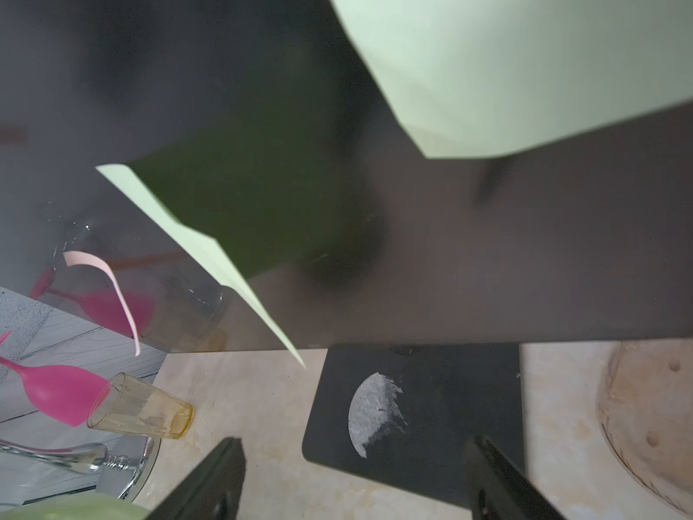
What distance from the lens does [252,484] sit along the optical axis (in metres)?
0.383

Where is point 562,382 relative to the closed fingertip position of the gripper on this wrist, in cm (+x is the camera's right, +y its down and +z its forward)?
(18.7, 4.9, 16.0)

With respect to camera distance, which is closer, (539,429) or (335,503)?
(539,429)

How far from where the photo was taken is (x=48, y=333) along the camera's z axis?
585 millimetres

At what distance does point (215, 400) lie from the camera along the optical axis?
1.692 feet

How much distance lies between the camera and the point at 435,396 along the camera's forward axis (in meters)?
0.300

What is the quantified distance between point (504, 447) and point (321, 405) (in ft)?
0.704

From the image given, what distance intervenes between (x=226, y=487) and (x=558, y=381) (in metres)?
0.288

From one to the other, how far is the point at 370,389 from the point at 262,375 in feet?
0.717

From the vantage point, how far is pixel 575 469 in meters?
0.219

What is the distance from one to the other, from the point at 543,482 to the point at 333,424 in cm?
21.7

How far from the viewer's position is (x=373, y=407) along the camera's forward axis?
33.2 cm

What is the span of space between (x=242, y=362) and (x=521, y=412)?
1.456ft

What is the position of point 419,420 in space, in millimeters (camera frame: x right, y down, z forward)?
(77, 156, 296)

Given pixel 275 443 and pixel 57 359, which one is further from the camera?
pixel 57 359

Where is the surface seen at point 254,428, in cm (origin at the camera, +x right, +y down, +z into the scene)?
(-13.7, 23.5, 43.2)

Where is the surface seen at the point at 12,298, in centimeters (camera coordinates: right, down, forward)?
(-61.6, 6.7, 55.7)

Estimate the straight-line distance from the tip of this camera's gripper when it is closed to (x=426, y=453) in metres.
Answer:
0.234

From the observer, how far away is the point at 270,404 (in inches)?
17.22

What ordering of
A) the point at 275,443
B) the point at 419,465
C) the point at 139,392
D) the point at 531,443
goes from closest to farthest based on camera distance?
the point at 531,443 < the point at 419,465 < the point at 275,443 < the point at 139,392

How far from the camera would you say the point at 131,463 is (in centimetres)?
51.7

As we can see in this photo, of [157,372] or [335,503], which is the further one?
[157,372]

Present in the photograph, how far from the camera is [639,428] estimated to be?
0.210 meters

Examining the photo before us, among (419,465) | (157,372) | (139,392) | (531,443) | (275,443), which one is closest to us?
(531,443)

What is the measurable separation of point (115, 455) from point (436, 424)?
0.582 m

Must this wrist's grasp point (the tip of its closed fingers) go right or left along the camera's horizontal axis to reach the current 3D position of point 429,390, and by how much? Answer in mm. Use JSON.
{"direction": "right", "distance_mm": 82}
